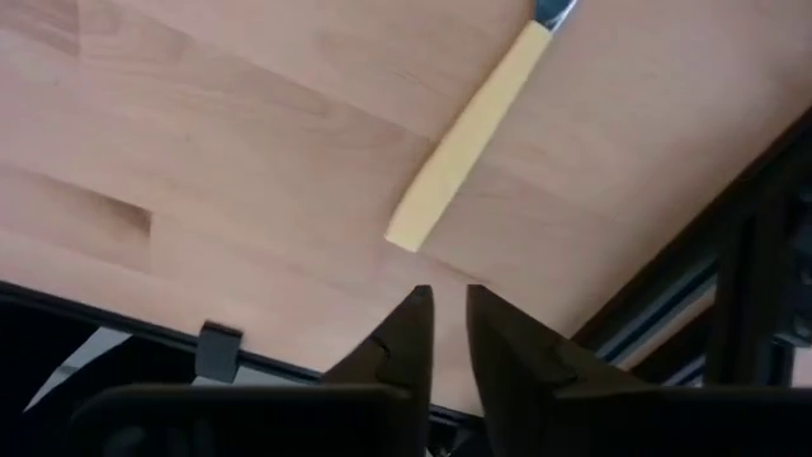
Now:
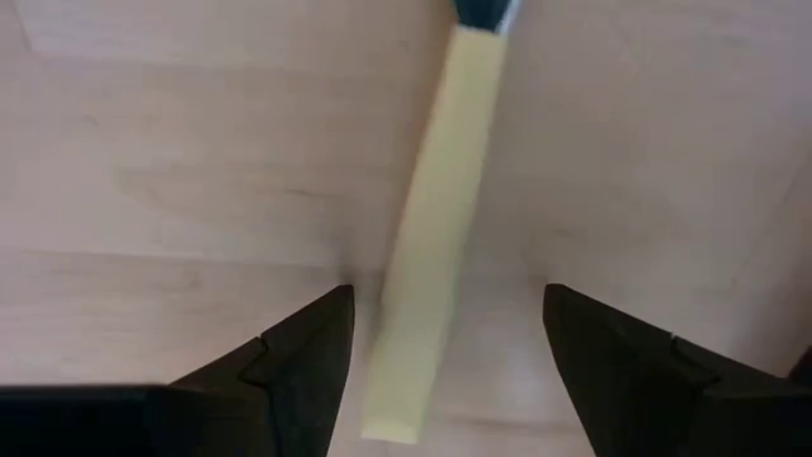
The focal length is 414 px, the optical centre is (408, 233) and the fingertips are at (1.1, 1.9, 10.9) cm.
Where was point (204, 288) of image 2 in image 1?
[331, 120]
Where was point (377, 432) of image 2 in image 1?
[395, 238]
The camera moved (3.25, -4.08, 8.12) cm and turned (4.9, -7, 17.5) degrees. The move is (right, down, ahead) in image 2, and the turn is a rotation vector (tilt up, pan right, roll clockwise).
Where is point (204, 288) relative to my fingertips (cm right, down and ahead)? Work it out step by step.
Same point in image 1: (331, 120)
Lens distortion: small
Without the rotation = (331, 120) rotated by (-4.9, 7, -17.5) degrees = (359, 178)
Parallax in x = 359 - 204 = 155 px
Pixels from centre = 359 - 408 = -49 px
Depth = (focal length * move right - pixels from centre * move ahead) / parallax = (414 * 3.25 - (-49) * 8.12) / 155 = (1345.5 - (-397.88)) / 155 = 1743.38 / 155 = 11.2 cm
Right of the camera = (x - centre x) * depth / focal length = (204 - 408) * 11.2 / 414 = -5.5 cm
Down from the camera = (y - centre y) * depth / focal length = (288 - 233) * 11.2 / 414 = 1.5 cm
From the fingertips = (right, down, depth) - fingertips = (-5.5, 1.5, 11.2) - (1.1, 1.9, 10.9) = (-6.6, -0.4, 0.3) cm
If I closed now, would that point be between the fingertips? no
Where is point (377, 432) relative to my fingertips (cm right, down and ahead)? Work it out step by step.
Same point in image 1: (395, 238)
Lens distortion: small
Without the rotation = (395, 238) rotated by (-4.9, 7, -17.5) degrees = (453, 269)
Parallax in y = 269 - 432 = -163 px
Pixels from centre = 269 - 233 = 36 px
Depth = (focal length * move down - pixels from centre * move ahead) / parallax = (414 * (-4.08) - 36 * 8.12) / (-163) = (-1689.12 - 292.32) / (-163) = -1981.44 / (-163) = 12.2 cm
Right of the camera = (x - centre x) * depth / focal length = (377 - 408) * 12.2 / 414 = -0.9 cm
Down from the camera = (y - centre y) * depth / focal length = (432 - 233) * 12.2 / 414 = 5.9 cm
From the fingertips = (right, down, depth) - fingertips = (-0.9, 5.9, 12.2) - (1.1, 1.9, 10.9) = (-2.0, 4.0, 1.3) cm
If I closed now, would that point be between the fingertips? no
